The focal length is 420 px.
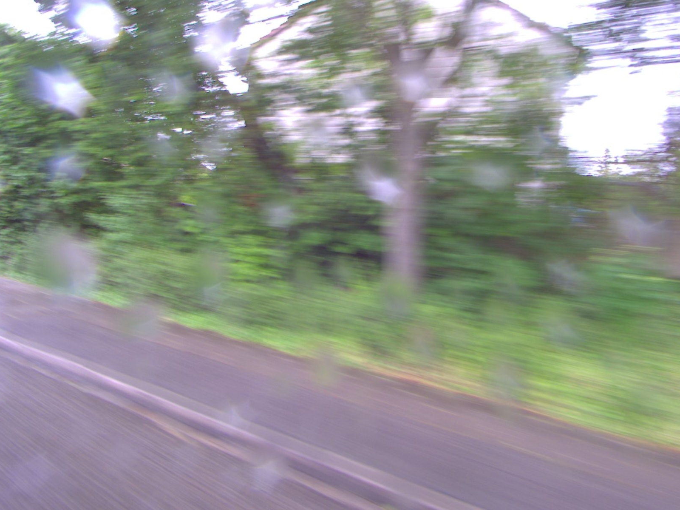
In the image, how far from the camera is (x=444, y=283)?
7.07 meters

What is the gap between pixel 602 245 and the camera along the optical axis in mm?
7210

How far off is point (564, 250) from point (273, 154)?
17.4 feet

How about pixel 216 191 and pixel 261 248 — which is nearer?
pixel 261 248

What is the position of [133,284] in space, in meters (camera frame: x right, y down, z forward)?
(-3.67, 0.51, 7.55)

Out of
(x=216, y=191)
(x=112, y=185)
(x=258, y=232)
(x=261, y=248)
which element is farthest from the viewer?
(x=112, y=185)

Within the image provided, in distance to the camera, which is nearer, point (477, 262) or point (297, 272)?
point (477, 262)

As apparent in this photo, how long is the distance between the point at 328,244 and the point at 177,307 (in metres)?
2.78

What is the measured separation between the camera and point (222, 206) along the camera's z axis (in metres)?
8.20

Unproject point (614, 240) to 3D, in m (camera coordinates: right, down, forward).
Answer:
(4.78, -0.24, 7.19)

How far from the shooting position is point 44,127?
347 inches

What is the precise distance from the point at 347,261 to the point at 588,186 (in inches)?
167

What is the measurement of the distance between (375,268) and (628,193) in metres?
4.93

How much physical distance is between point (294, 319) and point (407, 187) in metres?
2.42

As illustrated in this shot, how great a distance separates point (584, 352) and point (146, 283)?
689cm

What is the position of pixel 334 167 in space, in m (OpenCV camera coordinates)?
(-0.13, -1.89, 9.50)

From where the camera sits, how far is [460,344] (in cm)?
509

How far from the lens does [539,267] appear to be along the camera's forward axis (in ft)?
21.1

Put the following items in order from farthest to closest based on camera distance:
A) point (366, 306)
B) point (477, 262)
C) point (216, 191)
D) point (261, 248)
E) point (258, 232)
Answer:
point (216, 191)
point (258, 232)
point (261, 248)
point (477, 262)
point (366, 306)

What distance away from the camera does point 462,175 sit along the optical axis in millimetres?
5617

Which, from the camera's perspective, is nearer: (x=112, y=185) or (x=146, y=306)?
(x=146, y=306)

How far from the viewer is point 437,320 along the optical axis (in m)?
5.15

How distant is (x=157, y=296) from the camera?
7.39 metres
